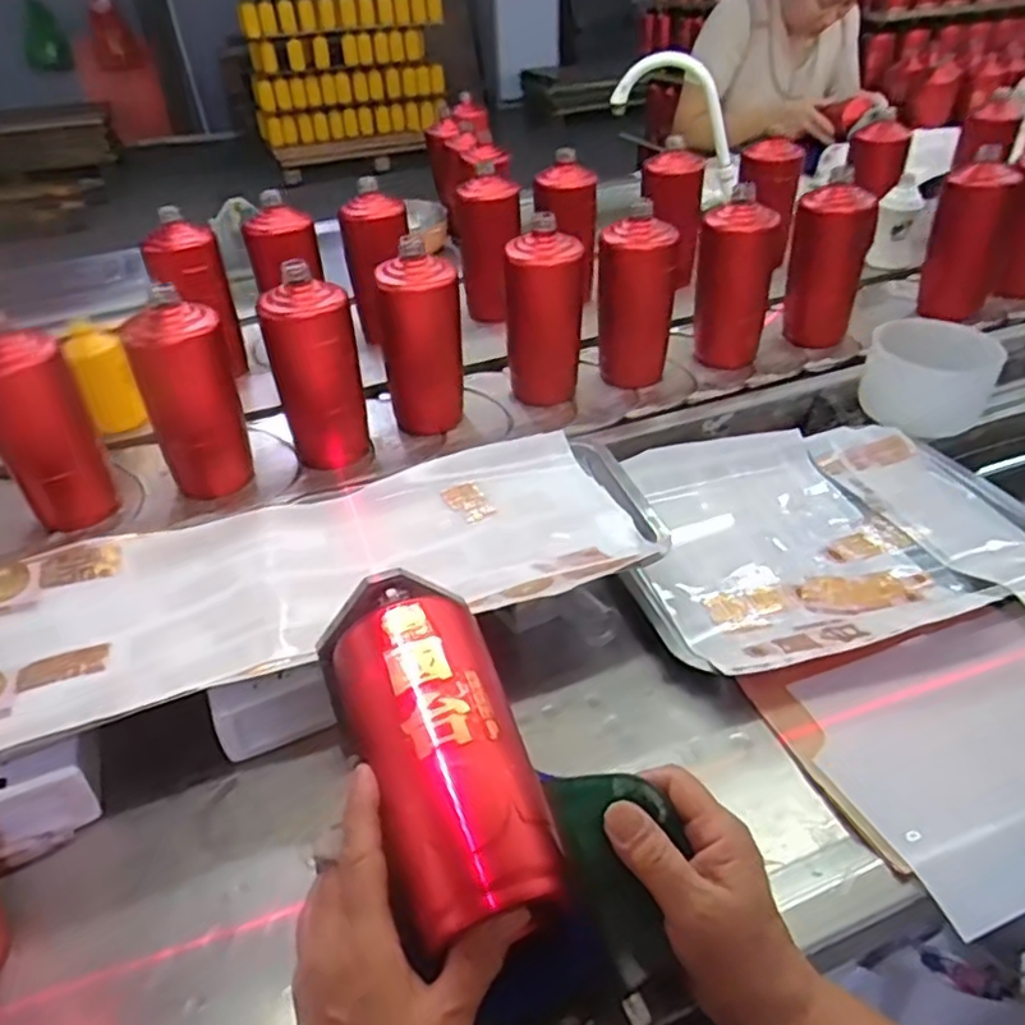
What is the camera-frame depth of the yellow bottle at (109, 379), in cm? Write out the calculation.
Edge pixels: (80, 322), (130, 433)
Real span parallel to the image plane ≈ 13.0 cm
Span in the image = sqrt((130 - 80)^2 + (433 - 322)^2) = 122 px
Focal length ≈ 770 px
Depth = focal length * real span / span in the image = 770 * 13.0 / 122 = 82.0 cm
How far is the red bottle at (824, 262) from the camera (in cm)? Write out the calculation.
Edge pixels: (847, 176), (815, 350)
Real span parallel to the image plane ≈ 21.4 cm
Span in the image = sqrt((847 - 815)^2 + (350 - 176)^2) = 177 px
Depth = focal length * real span / span in the image = 770 * 21.4 / 177 = 93.1 cm
